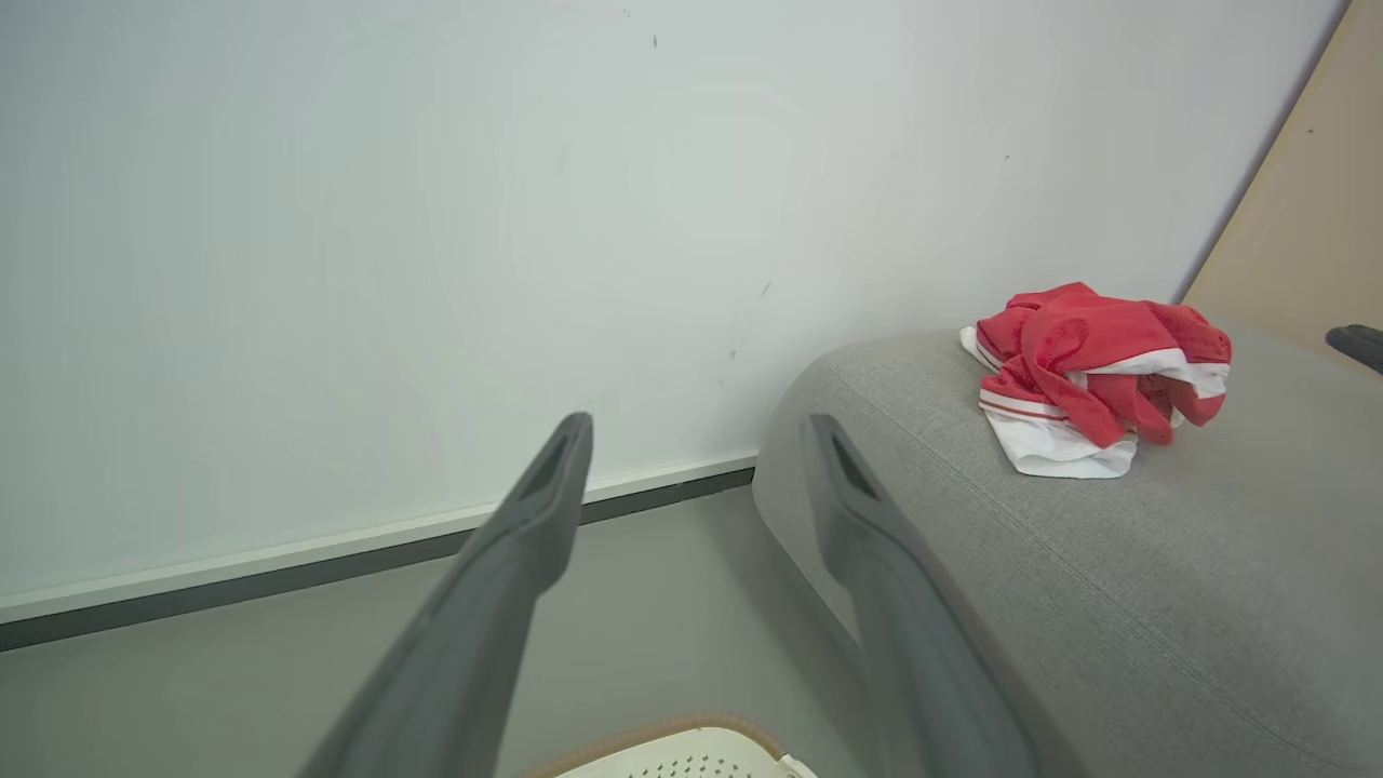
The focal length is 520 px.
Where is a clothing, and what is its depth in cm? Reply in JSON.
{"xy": [1091, 373], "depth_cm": 42.5}
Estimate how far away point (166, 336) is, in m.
0.408
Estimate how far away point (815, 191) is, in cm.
62.2
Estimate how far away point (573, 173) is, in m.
0.489
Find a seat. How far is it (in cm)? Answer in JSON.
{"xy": [1136, 584], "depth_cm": 35.4}
